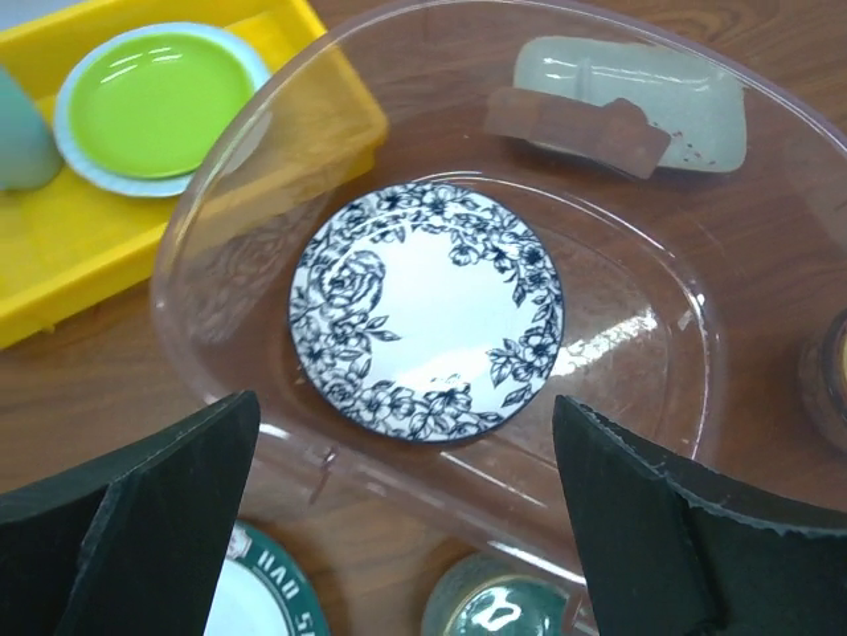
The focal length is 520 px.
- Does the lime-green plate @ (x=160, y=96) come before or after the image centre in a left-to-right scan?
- Before
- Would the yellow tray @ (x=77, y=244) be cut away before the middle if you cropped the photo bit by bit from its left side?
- Yes
